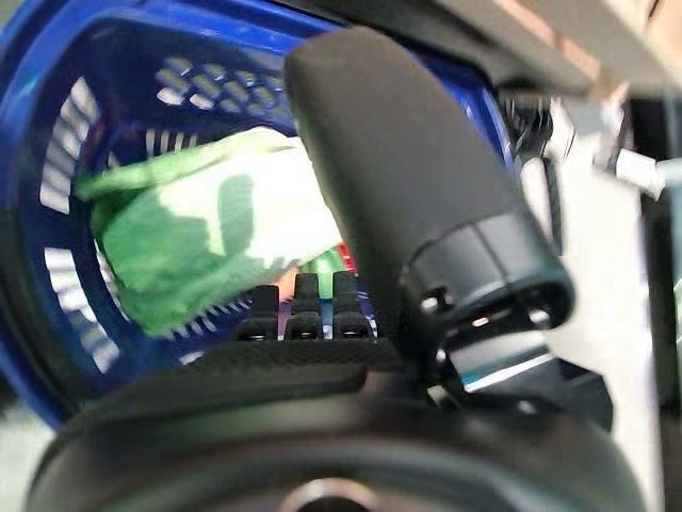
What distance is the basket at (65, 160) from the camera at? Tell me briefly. Around 0.245 m.
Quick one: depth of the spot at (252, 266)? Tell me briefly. 0.376 m.
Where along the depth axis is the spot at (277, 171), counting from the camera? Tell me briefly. Close to 0.359 m.
